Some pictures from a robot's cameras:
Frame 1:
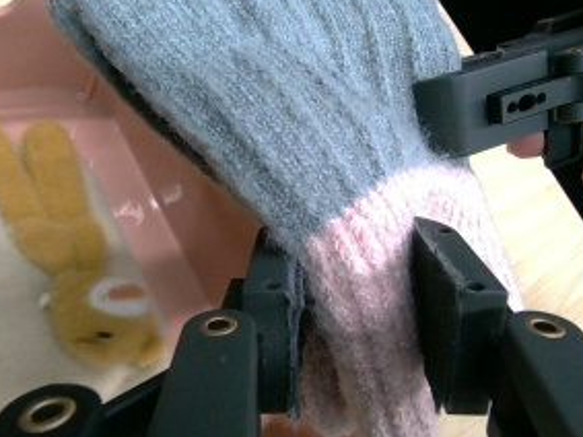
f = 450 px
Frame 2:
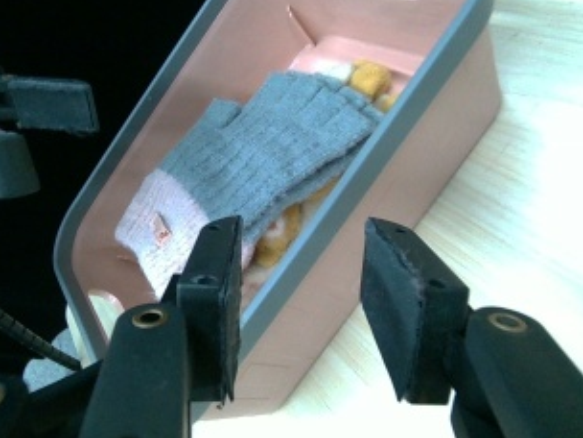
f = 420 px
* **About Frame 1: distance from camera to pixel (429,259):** 0.086 m
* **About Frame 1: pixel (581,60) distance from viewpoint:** 0.121 m
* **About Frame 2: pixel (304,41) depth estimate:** 0.338 m
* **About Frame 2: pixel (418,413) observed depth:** 0.207 m
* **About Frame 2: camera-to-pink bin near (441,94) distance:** 0.187 m
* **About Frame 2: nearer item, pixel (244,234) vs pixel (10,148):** pixel (10,148)
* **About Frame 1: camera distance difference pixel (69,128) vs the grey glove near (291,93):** 0.166 m
